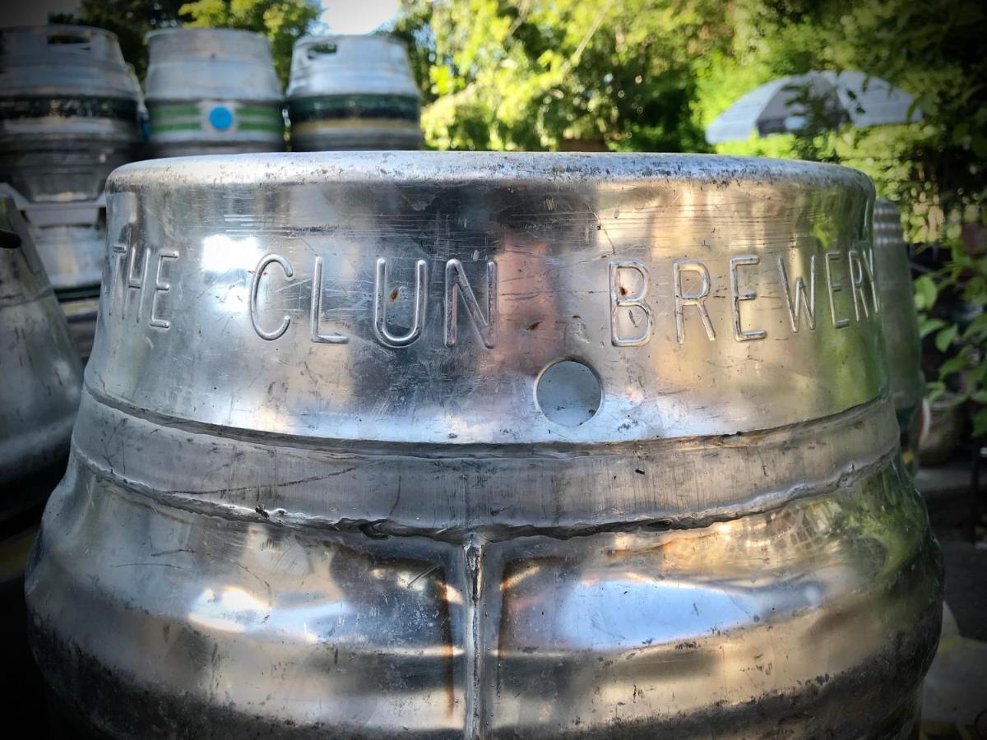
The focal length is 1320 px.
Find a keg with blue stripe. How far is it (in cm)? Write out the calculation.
Pixel: (212, 93)
Edges: (149, 62), (283, 127)
Apparent size = √((283 - 149)² + (127 - 62)²) = 149 px
Actual size ≈ 43.0 cm
Distance = focal length · actual size / apparent size = 1320 · 43.0 / 149 = 380.9 cm
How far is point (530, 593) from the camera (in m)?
1.40
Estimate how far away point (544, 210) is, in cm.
140.7
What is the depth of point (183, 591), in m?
1.44
